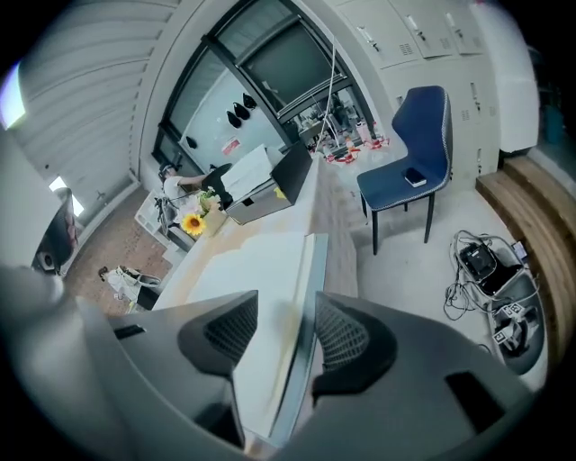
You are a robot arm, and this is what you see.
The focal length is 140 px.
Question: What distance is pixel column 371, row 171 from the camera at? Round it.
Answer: approx. 76 centimeters

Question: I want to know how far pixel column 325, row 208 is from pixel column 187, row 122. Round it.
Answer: approx. 278 centimeters

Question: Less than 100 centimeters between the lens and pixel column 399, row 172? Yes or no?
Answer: yes

